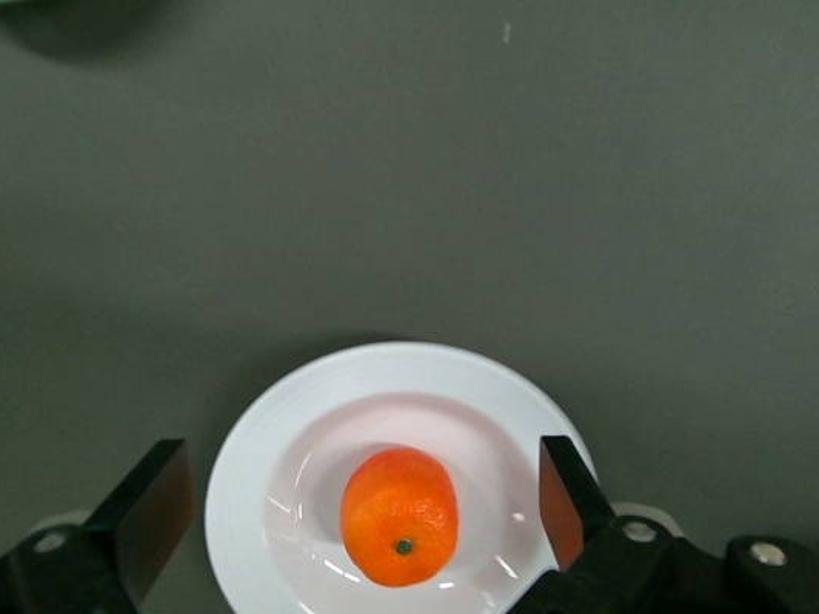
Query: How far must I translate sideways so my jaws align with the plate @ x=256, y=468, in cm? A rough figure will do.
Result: Probably 7 centimeters to the left.
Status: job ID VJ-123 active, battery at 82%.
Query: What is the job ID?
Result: VJ-123
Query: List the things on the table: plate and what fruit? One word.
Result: Orange
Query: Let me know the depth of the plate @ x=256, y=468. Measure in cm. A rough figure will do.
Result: It's roughly 33 centimeters from the lens.
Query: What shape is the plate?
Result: The plate is round.
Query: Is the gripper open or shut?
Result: It is open
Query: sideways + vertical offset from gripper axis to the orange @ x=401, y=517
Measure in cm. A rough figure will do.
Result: Approximately 1 centimeter to the right and 9 centimeters down.
